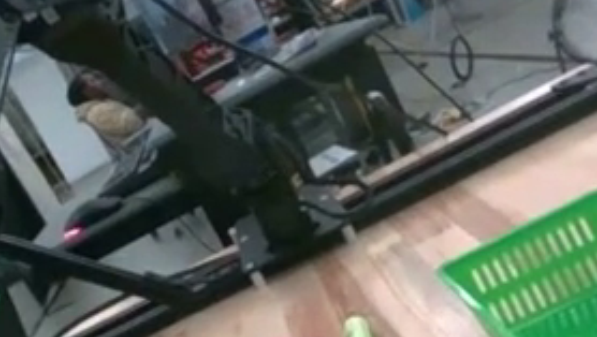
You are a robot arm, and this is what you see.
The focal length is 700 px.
Operator: What's the distance from my viewpoint to point [228, 282]?
A: 1422 mm B: 756 mm C: 2673 mm
Robot: B
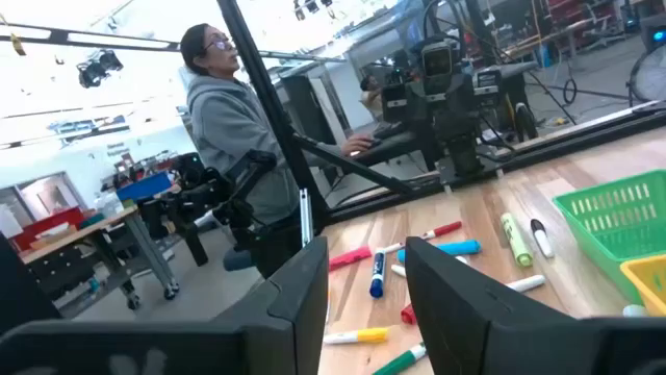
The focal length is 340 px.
Operator: What's the distance from my viewpoint to point [288, 40]?
A: 4237 mm B: 6947 mm
Robot: A
